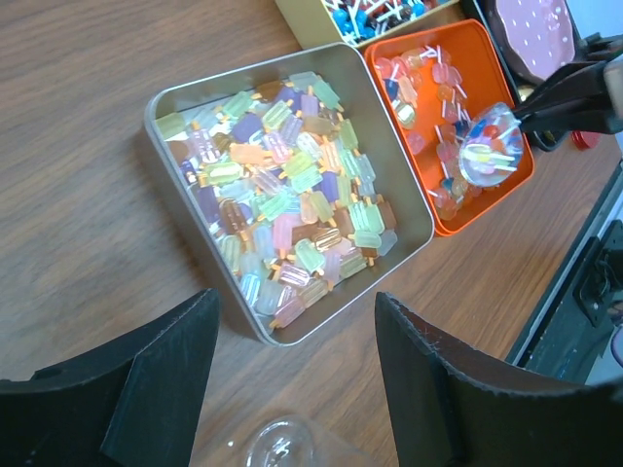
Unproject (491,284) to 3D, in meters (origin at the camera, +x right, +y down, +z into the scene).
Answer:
(0.210, 0.058, 0.457)

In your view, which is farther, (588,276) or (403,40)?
(588,276)

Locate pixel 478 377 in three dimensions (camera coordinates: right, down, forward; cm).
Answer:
(3.0, 2.6, 7.0)

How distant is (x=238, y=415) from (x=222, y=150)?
204 mm

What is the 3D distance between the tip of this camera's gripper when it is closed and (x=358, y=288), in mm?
162

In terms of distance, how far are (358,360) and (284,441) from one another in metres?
0.093

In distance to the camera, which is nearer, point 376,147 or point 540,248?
point 376,147

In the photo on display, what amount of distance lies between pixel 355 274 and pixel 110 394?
11.07 inches

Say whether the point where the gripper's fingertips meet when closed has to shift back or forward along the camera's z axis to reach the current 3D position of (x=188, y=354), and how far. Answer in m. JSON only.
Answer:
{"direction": "back", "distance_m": 0.038}

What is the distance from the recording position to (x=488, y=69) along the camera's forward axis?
43.8 cm

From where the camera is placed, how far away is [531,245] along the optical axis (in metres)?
0.512

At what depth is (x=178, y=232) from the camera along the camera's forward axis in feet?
0.918

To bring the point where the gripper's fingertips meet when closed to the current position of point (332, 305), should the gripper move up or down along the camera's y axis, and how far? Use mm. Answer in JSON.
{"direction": "down", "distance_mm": 29}

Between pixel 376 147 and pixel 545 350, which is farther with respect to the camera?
pixel 545 350

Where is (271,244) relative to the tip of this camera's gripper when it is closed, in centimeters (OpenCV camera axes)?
(-3.0, -1.8, 15.9)

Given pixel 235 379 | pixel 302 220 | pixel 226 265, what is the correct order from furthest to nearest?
pixel 302 220, pixel 235 379, pixel 226 265

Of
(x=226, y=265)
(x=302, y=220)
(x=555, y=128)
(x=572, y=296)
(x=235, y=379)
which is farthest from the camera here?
(x=572, y=296)

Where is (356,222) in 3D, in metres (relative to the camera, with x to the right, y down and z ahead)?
(0.036, -0.013, 0.351)

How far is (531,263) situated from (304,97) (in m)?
0.379

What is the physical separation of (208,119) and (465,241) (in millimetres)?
313

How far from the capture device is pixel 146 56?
28.0 cm

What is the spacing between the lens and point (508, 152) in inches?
13.93

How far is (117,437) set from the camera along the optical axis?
7.1 centimetres

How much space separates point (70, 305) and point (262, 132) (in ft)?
0.613

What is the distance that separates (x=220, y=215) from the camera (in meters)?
0.290

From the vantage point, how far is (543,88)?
371 mm

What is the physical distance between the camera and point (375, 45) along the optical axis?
0.325 metres
